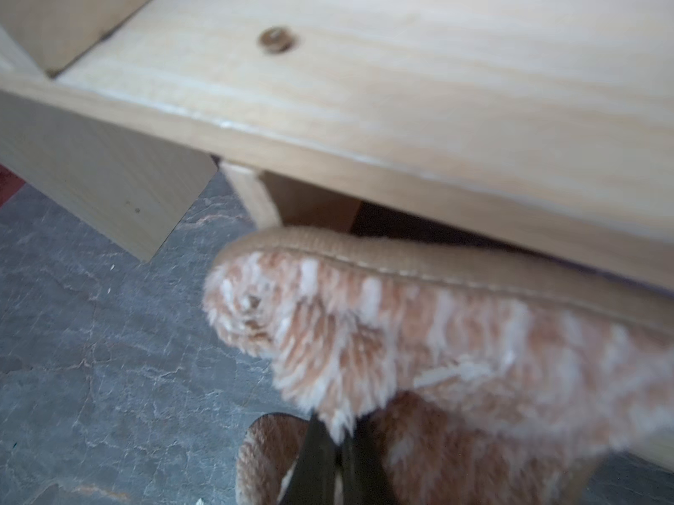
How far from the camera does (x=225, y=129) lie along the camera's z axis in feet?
0.198

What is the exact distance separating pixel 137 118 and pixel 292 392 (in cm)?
7.7

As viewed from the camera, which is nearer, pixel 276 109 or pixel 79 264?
pixel 276 109

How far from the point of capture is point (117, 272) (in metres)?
0.340

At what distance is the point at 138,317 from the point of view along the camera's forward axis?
31.2 centimetres

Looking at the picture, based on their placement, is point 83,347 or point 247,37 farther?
point 83,347

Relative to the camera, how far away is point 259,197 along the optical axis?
7.2cm

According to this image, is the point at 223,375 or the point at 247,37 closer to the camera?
the point at 247,37

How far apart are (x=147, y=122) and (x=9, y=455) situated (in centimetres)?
38.5

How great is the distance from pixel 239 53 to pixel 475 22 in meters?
0.055

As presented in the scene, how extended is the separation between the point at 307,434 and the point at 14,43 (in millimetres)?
113

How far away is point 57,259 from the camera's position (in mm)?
358

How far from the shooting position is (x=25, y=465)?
0.854 feet

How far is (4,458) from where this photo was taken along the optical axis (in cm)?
26.4

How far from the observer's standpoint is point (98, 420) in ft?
0.889

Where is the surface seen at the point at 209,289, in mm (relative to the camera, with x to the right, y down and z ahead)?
(-37, 10, 83)

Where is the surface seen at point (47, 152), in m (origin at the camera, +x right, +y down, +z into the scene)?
(-0.231, -0.074, 0.222)
